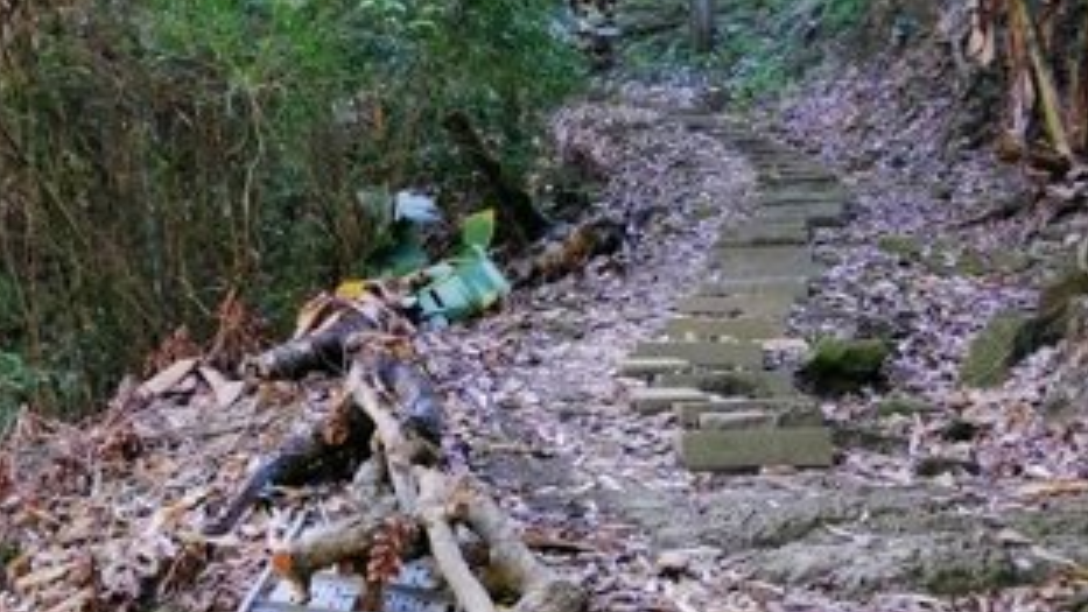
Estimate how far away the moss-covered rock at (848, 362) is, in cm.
646.9
